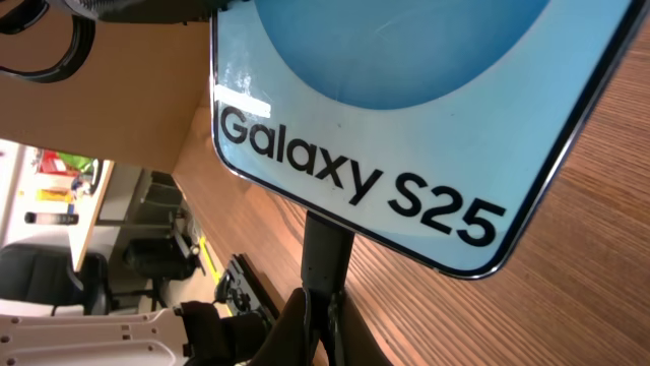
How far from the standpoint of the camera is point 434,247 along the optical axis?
0.06 m

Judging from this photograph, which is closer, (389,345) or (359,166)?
(359,166)

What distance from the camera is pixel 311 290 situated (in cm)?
8.8

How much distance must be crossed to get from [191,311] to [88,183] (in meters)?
1.88

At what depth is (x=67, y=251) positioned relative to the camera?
84.41 inches

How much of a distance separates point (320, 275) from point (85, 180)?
225.6 centimetres

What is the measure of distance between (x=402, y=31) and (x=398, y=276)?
1.156 ft

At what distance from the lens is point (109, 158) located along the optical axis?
75.3 centimetres

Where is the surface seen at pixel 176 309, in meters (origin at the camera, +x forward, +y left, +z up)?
(0.398, 0.177, -0.155)

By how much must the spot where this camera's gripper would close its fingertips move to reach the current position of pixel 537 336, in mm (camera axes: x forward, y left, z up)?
(178, -181, -94)

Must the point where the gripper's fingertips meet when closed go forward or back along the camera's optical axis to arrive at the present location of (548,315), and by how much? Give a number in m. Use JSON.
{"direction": "forward", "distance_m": 0.175}

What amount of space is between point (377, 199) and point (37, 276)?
2.77 meters

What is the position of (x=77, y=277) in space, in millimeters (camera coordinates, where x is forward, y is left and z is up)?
(2091, 1565, -609)

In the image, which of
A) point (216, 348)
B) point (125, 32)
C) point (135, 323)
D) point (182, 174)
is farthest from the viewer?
point (182, 174)

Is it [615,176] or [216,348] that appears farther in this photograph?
[216,348]

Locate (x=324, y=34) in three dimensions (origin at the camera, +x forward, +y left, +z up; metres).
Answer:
(0.055, 0.000, 0.025)

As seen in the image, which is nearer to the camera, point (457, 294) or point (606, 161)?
point (606, 161)

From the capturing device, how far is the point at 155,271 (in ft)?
7.25

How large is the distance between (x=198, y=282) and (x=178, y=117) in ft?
5.56

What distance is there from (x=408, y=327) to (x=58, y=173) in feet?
7.48

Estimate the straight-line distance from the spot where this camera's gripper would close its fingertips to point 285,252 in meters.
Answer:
0.42

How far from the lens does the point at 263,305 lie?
1.620ft

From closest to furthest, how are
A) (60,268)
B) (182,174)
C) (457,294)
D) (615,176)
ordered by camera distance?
(615,176)
(457,294)
(182,174)
(60,268)

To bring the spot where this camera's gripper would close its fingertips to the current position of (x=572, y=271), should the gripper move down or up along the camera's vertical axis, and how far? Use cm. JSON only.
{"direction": "down", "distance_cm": 3.8}

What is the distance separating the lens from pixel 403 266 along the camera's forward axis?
14.42 inches

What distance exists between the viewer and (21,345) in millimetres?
263

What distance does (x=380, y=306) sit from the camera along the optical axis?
1.250 ft
